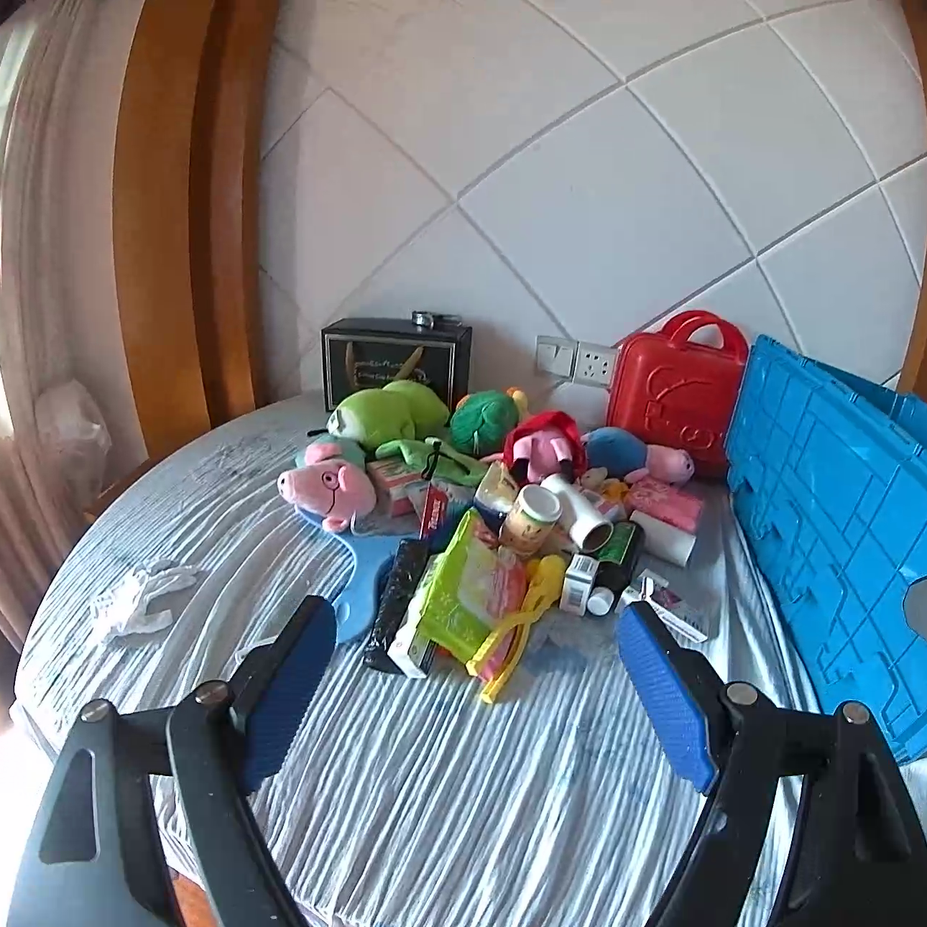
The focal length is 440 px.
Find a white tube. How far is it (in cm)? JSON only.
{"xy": [583, 523], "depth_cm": 47.9}
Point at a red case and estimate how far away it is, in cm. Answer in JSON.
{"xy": [675, 387], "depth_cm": 65.9}
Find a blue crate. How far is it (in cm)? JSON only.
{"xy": [819, 455], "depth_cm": 37.2}
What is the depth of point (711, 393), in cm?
64.8
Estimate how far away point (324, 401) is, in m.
0.86
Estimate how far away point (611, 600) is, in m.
0.46
